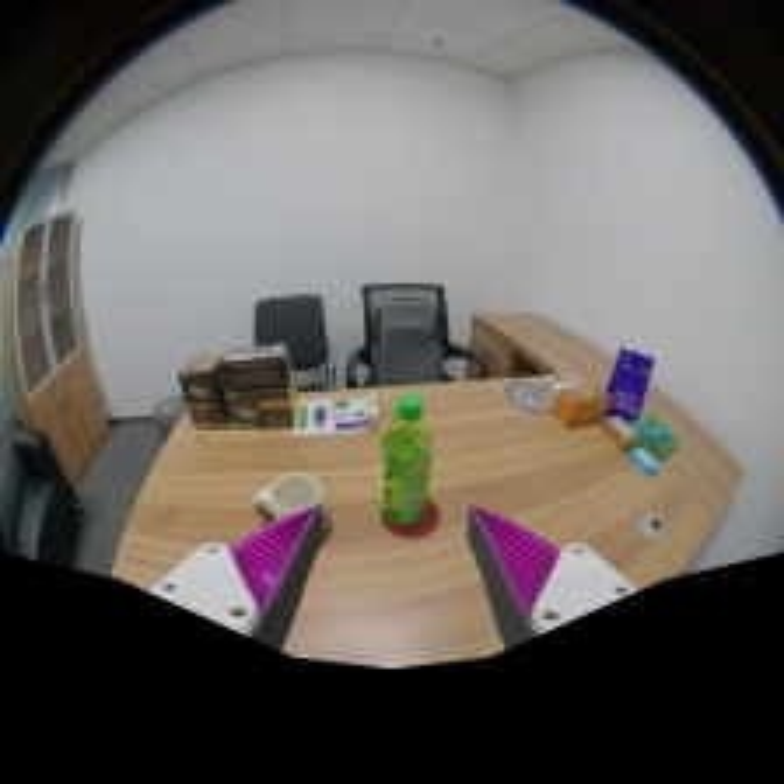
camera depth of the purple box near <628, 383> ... 62.0cm
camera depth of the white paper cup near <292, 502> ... 41.5cm
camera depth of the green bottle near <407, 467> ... 36.7cm
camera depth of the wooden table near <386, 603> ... 31.0cm
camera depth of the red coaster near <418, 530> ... 41.4cm
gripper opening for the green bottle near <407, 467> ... 5.2cm
